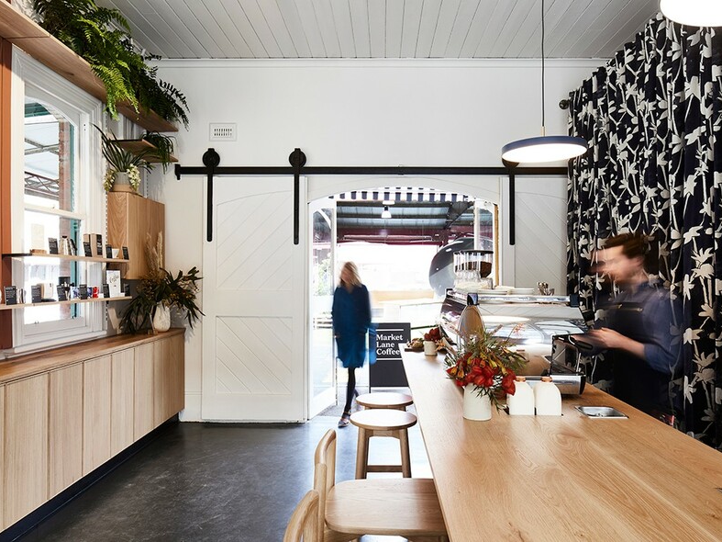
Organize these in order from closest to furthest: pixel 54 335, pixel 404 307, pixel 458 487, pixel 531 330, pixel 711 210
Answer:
pixel 458 487 < pixel 531 330 < pixel 711 210 < pixel 54 335 < pixel 404 307

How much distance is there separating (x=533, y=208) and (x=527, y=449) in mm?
3761

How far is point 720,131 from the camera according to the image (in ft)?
10.1

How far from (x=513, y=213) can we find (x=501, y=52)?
59.4 inches

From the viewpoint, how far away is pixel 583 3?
412cm

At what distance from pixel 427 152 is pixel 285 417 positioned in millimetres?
2908

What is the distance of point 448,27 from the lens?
4533 millimetres

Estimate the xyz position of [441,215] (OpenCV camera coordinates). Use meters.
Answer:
(1.87, -1.29, 12.41)

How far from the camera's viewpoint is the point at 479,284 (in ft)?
11.1

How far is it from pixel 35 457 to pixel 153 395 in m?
1.53

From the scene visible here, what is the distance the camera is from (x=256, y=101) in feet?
17.1

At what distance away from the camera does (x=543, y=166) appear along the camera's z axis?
5.17 meters

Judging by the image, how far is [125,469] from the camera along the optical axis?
12.9 ft

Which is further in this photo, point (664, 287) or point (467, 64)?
point (467, 64)

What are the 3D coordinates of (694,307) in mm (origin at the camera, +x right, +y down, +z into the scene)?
(1975, 215, 3187)

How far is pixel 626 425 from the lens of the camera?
208 cm

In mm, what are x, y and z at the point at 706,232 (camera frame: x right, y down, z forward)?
(2015, -222, 3131)

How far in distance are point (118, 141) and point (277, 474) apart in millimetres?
2955

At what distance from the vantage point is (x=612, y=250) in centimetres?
318

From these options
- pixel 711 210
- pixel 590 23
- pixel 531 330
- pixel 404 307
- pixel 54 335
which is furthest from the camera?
pixel 404 307

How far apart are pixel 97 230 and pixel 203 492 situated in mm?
2162

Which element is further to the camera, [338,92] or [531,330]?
[338,92]

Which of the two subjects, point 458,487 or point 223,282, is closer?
point 458,487
